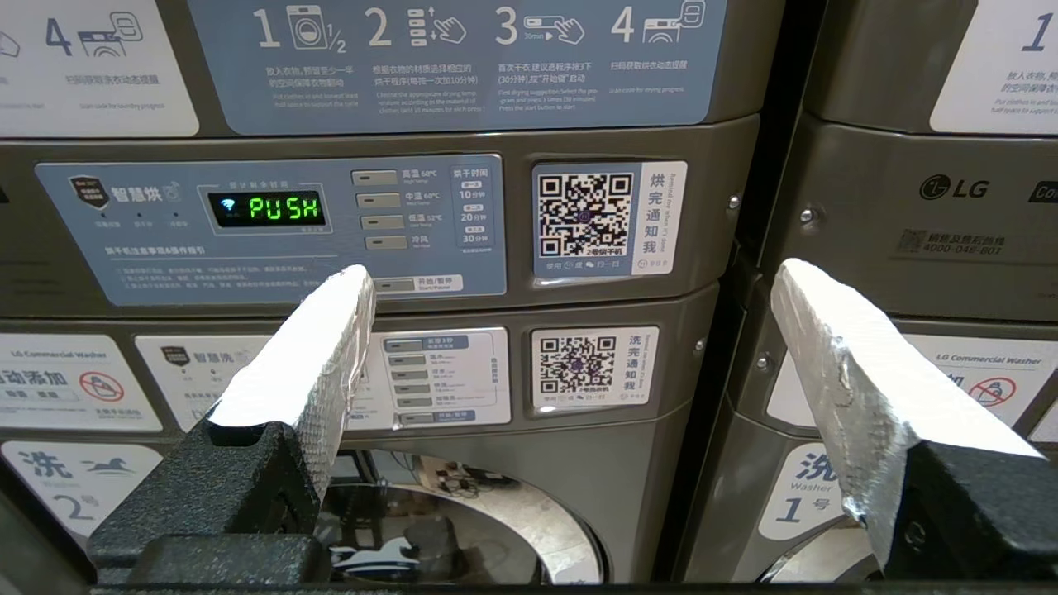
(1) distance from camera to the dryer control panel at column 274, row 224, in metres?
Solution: Approximately 0.349 metres.
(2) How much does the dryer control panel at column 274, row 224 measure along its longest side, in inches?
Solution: Approximately 11.0 inches.
